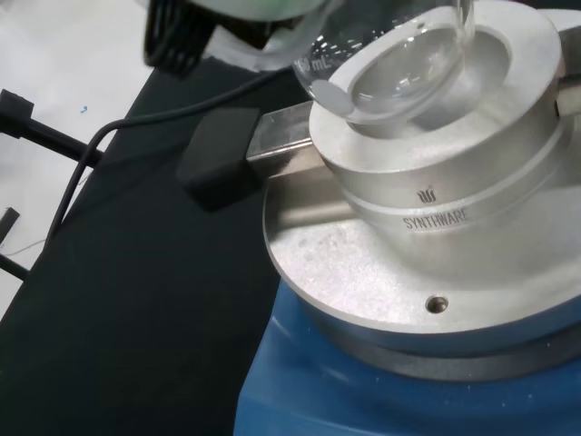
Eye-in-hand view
Which is farther away in this picture, the spot at pixel (142, 103) or the spot at pixel (463, 302)?
the spot at pixel (142, 103)
How far from the camera would you say the spot at pixel (84, 104) is? No need to be exact.
about 2.83 m
From the camera's point of view, is the spot at pixel (525, 44) more than 0.09 m away?
yep
